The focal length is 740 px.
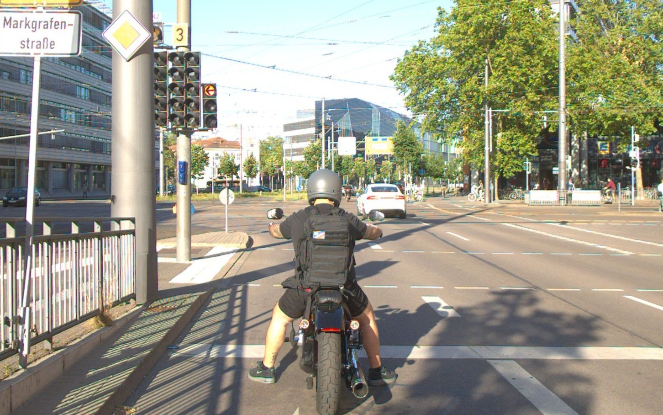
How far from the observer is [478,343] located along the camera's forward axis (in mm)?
7301

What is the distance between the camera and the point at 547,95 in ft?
212

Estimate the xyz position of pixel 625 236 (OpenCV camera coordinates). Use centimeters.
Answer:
(884, 83, 2238)

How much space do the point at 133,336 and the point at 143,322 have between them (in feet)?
2.61

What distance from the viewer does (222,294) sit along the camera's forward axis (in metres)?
10.0

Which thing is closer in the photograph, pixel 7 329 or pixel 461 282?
pixel 7 329

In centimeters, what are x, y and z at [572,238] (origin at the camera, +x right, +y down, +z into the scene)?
(702, 85, 2160)

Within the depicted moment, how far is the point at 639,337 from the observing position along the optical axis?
7681 mm

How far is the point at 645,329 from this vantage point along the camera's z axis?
8.11 meters

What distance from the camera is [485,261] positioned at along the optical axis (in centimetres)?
1512

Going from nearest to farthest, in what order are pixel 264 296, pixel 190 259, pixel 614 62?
pixel 264 296
pixel 190 259
pixel 614 62

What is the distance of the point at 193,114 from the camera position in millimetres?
13523

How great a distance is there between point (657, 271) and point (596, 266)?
1.10 metres

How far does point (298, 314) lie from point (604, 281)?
26.5ft

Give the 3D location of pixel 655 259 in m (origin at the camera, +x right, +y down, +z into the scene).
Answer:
(6.97, 1.06, 16.02)

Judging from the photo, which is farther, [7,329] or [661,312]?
[661,312]

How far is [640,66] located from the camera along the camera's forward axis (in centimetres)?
6729

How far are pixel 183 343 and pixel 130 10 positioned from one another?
3835mm

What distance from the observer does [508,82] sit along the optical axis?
62.9 meters

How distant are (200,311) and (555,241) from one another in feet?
45.0

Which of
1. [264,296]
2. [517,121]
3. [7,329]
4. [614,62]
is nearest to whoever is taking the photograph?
[7,329]

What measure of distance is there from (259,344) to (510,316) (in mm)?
6584
